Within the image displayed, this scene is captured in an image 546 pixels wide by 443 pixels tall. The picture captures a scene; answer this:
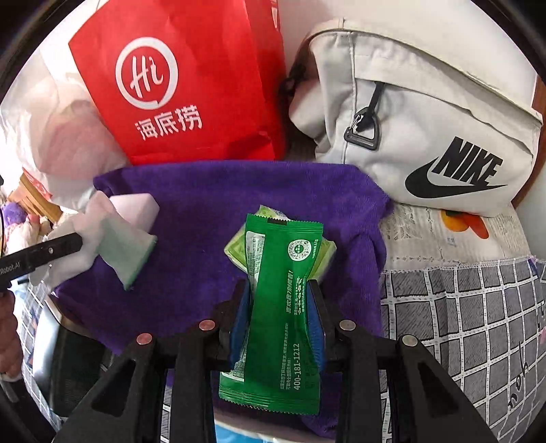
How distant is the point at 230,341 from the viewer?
70 mm

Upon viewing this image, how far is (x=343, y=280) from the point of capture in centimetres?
14.1

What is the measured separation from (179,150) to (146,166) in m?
0.07

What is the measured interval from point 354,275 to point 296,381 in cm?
8.1

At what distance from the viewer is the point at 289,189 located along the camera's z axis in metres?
0.20

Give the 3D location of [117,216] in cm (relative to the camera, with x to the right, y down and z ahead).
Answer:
(-15.5, -1.5, 16.0)

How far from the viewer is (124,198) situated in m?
0.21

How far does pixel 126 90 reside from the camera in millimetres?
142

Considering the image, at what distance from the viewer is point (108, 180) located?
225mm

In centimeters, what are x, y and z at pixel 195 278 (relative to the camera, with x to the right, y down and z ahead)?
(-7.4, 4.2, 17.5)

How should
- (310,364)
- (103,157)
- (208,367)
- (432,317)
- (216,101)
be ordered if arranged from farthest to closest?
1. (103,157)
2. (216,101)
3. (432,317)
4. (310,364)
5. (208,367)

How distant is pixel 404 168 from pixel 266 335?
17.7cm

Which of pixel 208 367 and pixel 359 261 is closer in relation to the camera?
pixel 208 367

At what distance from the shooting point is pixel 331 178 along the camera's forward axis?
185mm

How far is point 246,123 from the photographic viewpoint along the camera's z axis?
0.588 feet

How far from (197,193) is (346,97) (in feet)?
0.61
